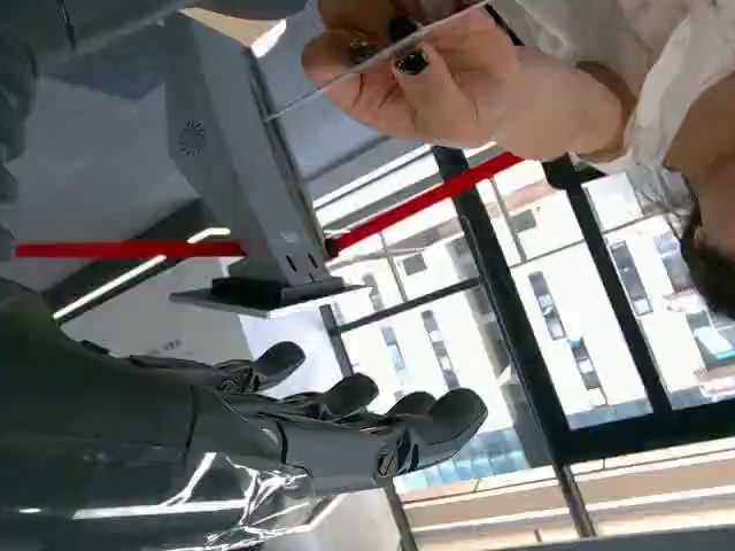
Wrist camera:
From the camera, how far is the spot at pixel (x=47, y=226)?
2.77 m.
Kindly provide the distance between the spot at pixel (x=600, y=229) and the spot at pixel (x=606, y=224).
0.05 m.
depth of the spot at pixel (x=551, y=263)
3.33 m.
closer one? the spot at pixel (x=394, y=173) / the spot at pixel (x=606, y=224)
The spot at pixel (x=606, y=224).
is the spot at pixel (x=640, y=441) further away than 6 m from cam
No.
Work out how far the spot at pixel (x=551, y=263) is from the spot at pixel (x=47, y=226).
3.11 m.
The spot at pixel (x=555, y=263) is how far from the camera?
3.32 m.
Compute the depth of the spot at pixel (x=600, y=229) in camera coordinates.
3.22 m.
